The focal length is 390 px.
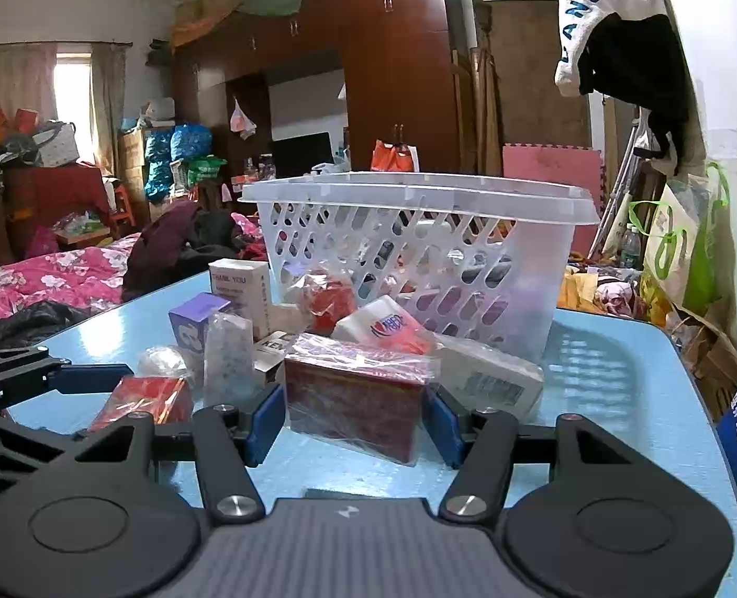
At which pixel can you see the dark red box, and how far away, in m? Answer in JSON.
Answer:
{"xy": [354, 404], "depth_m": 0.132}

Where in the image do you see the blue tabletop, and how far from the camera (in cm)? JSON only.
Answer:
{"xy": [615, 368], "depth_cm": 25.8}

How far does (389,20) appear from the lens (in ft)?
6.884

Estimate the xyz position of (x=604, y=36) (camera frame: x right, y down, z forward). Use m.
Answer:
(0.722, -0.792, 0.818)

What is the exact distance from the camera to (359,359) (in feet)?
0.449

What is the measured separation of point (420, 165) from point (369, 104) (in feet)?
1.820

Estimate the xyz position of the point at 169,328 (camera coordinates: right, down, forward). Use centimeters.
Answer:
(-19.4, 2.9, 34.7)

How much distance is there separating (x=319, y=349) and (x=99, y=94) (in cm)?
404.8

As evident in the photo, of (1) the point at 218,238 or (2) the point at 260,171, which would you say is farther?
(2) the point at 260,171

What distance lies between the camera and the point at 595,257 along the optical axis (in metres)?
1.592

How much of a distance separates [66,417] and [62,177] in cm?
311.1

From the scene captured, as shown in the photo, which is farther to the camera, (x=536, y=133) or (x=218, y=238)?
(x=536, y=133)

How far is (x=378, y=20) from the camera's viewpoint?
2.122 m

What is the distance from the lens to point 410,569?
43 mm

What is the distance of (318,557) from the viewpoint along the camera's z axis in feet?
0.148

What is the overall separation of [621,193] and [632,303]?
2.963 ft

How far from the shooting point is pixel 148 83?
120.28 inches

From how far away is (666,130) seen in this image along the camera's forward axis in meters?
0.883

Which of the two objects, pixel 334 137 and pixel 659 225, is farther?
pixel 334 137
